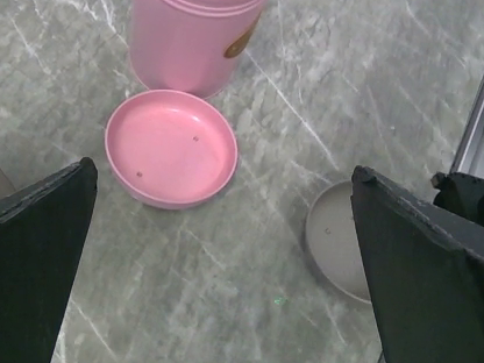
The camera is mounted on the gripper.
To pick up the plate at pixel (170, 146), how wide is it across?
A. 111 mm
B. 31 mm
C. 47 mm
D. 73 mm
A. 111 mm
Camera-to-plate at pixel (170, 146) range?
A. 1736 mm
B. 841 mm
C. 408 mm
C. 408 mm
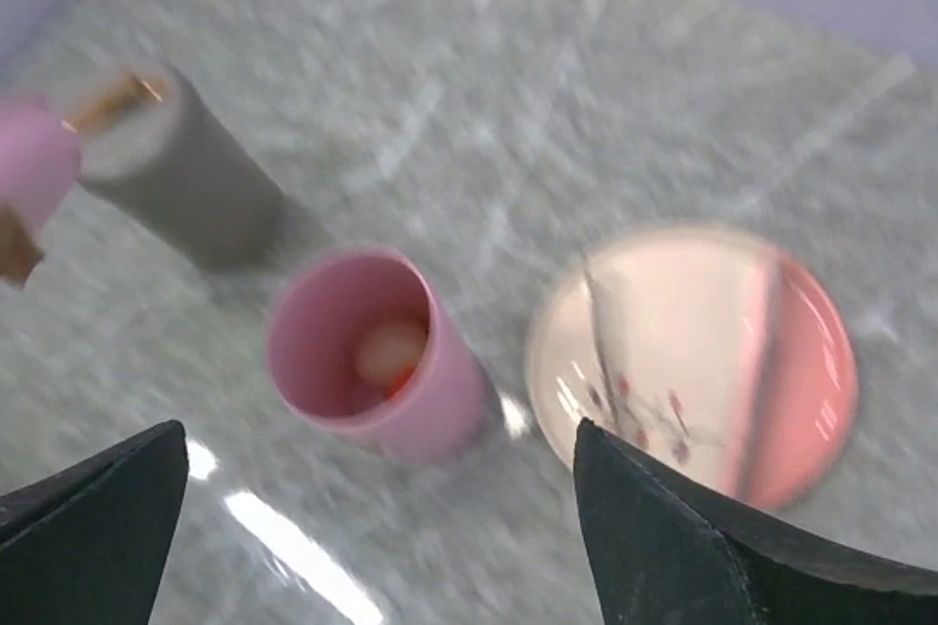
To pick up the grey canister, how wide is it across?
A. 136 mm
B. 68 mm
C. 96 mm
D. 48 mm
C. 96 mm
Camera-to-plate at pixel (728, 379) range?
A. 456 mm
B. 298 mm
A. 456 mm
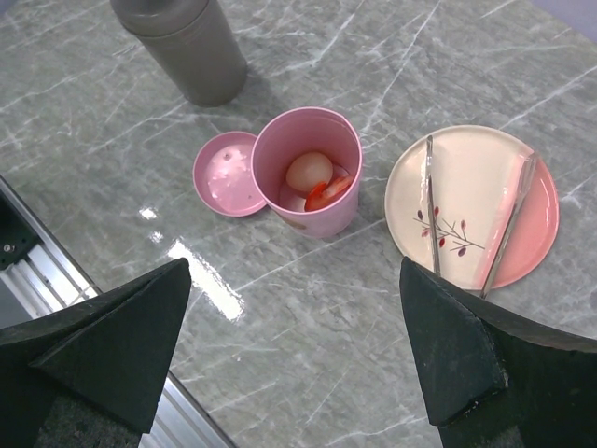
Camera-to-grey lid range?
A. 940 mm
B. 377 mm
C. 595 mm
B. 377 mm
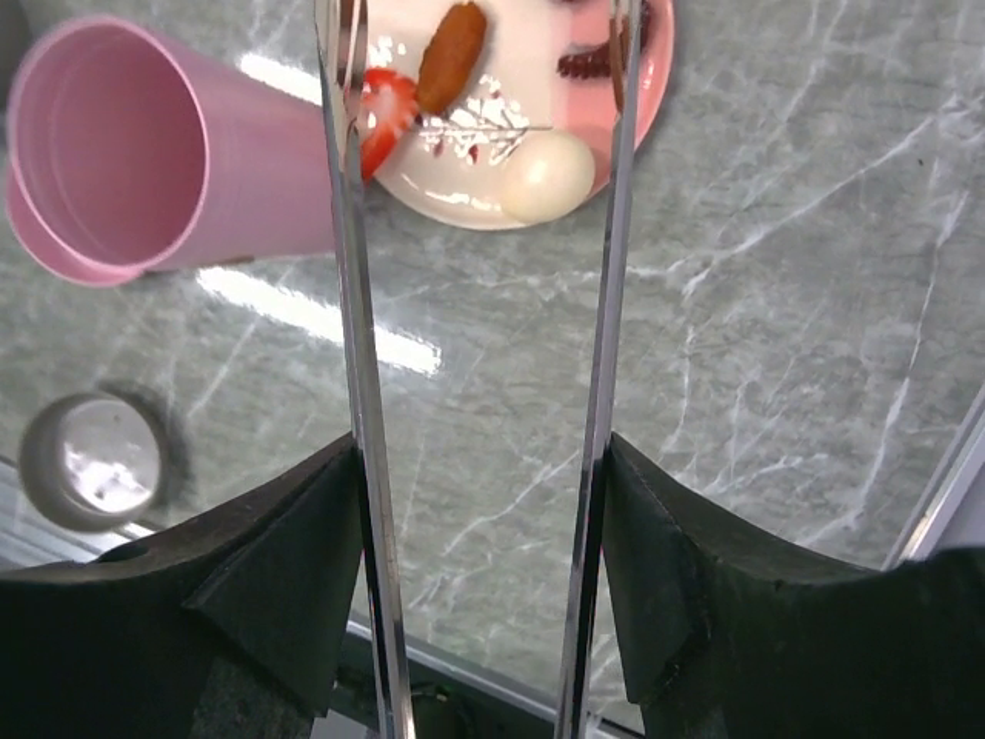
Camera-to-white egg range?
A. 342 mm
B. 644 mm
A. 342 mm
